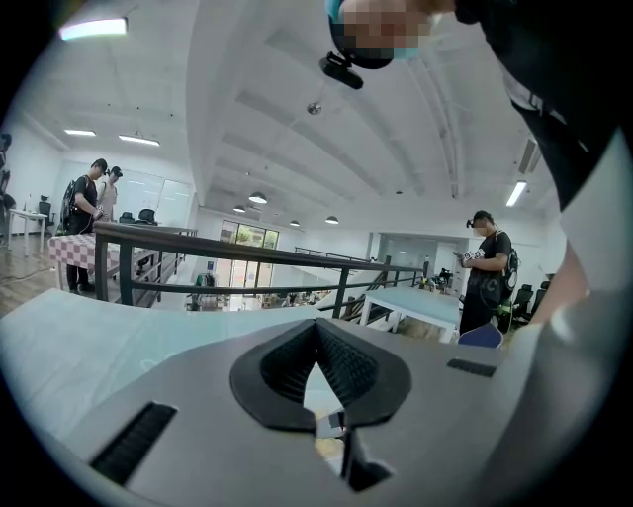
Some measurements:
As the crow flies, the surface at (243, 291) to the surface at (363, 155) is 410.0 centimetres.
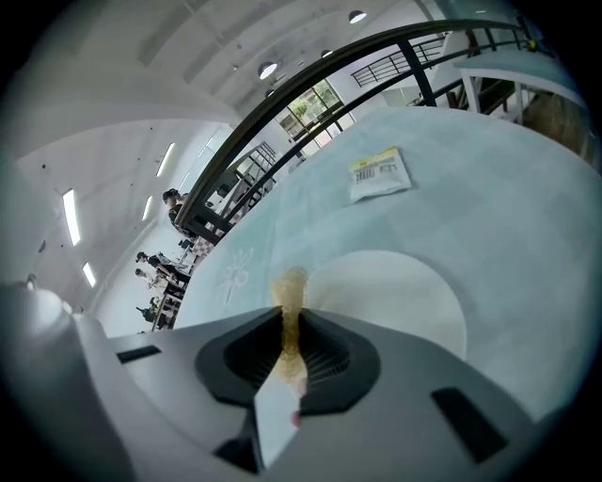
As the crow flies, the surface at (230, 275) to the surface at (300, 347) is 29.5 centimetres.
